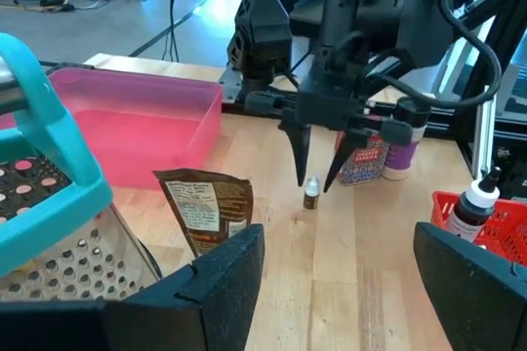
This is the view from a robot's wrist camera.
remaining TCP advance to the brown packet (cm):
17
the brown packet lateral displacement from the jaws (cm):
left 11
